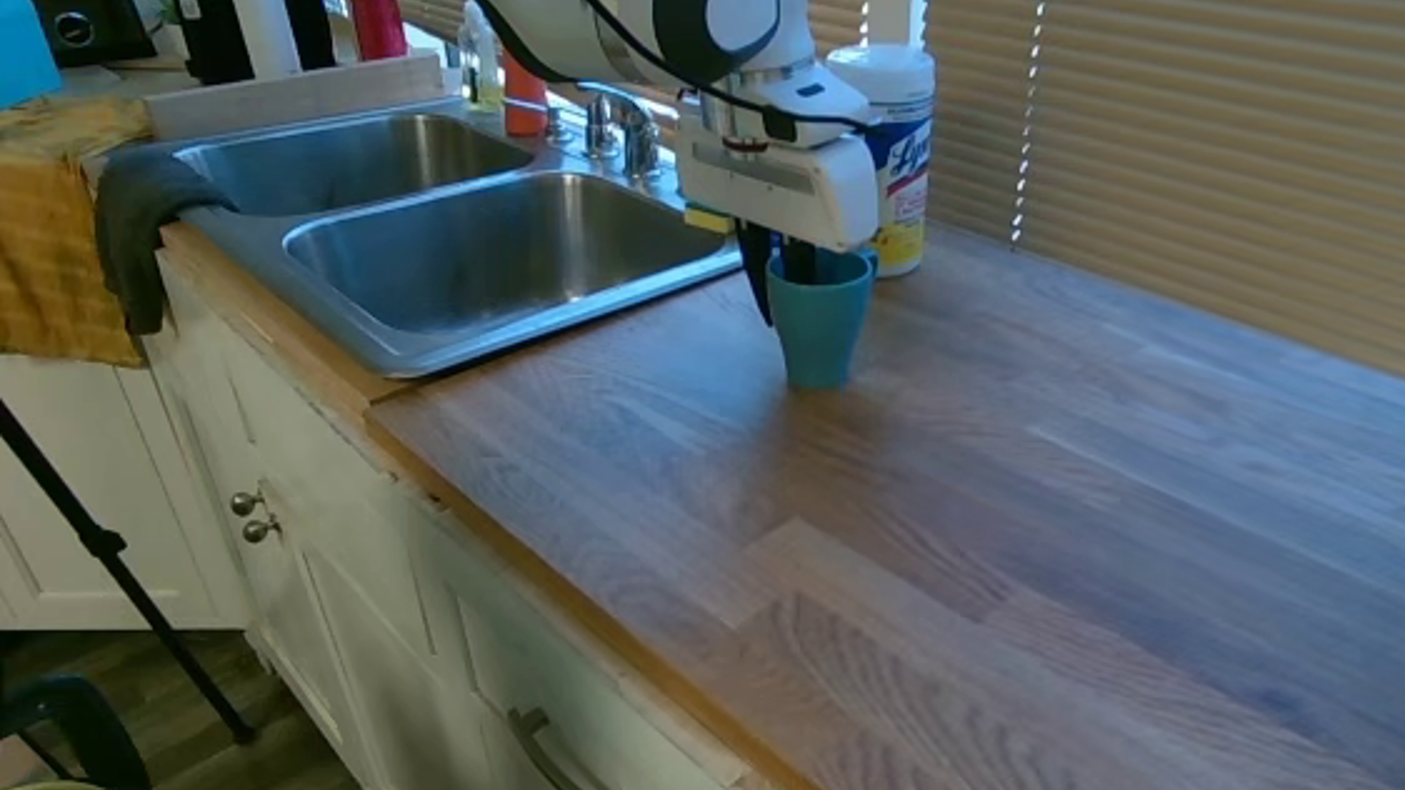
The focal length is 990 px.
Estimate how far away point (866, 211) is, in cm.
68.9
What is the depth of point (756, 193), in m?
0.747
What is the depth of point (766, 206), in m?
0.744
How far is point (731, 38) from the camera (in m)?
0.593
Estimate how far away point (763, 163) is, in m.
0.728
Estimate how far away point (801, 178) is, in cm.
70.3
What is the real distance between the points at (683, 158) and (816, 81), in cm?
15.7
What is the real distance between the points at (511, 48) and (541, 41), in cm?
3.0
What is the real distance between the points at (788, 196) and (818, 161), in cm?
5.8
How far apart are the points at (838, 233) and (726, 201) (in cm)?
13.0
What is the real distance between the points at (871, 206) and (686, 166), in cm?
18.8
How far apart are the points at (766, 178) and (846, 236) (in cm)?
8.7
